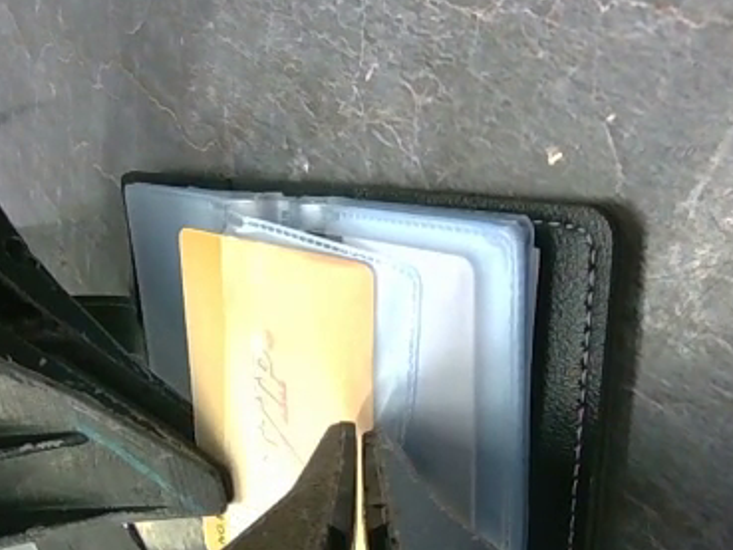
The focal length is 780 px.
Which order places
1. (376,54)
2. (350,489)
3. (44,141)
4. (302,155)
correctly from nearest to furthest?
(350,489), (376,54), (302,155), (44,141)

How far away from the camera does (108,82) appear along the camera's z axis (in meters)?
0.24

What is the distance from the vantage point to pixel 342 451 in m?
0.12

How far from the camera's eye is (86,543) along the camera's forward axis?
12.84 inches

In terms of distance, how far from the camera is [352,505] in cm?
10.8

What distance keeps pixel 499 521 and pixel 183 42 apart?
0.14 metres

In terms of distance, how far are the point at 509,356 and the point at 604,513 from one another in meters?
0.03

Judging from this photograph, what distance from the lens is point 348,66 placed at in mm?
152

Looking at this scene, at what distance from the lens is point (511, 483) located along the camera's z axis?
126 millimetres

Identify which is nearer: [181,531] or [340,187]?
[340,187]

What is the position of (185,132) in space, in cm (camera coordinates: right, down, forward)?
(-4.7, -3.7, 20.6)

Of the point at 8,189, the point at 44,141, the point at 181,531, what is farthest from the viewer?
the point at 8,189

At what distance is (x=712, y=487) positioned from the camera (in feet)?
0.35

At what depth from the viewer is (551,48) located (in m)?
0.12

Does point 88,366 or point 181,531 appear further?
point 181,531

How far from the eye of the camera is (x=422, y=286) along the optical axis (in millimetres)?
133

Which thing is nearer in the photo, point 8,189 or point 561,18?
point 561,18

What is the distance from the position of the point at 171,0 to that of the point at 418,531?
0.16m

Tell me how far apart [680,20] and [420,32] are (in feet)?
0.16

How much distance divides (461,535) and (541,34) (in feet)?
0.24

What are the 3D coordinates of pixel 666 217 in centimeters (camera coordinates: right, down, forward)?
(4.1, -0.8, 10.6)

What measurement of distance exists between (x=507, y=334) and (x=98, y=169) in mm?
177

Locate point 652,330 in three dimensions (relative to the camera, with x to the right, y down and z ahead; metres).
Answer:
(0.041, 0.008, 0.110)
